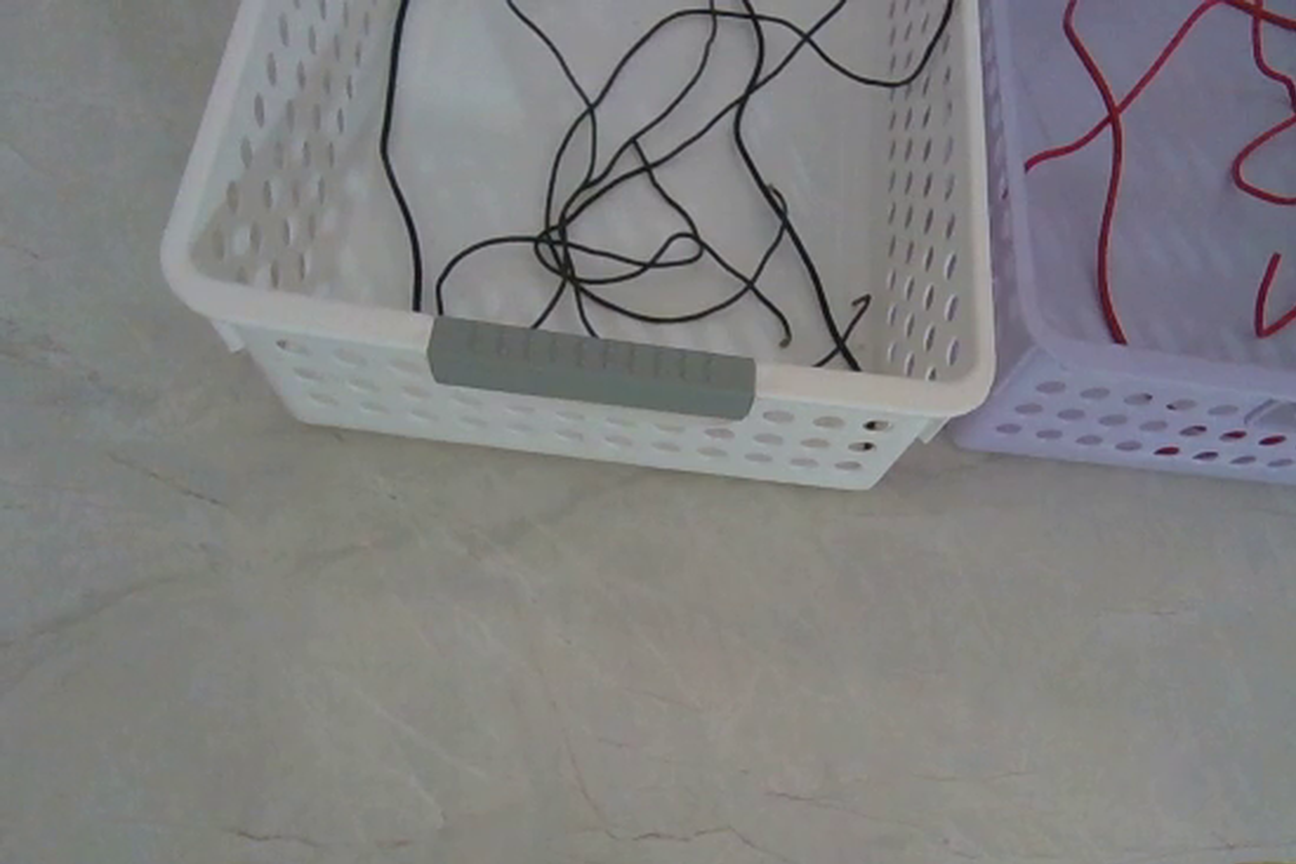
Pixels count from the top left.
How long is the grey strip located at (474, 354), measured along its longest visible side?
I'd guess 7.9cm.
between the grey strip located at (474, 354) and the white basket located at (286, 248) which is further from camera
The white basket is further.
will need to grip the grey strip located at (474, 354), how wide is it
1.6cm
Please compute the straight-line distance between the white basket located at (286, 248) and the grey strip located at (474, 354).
Straight line: 10.1cm.
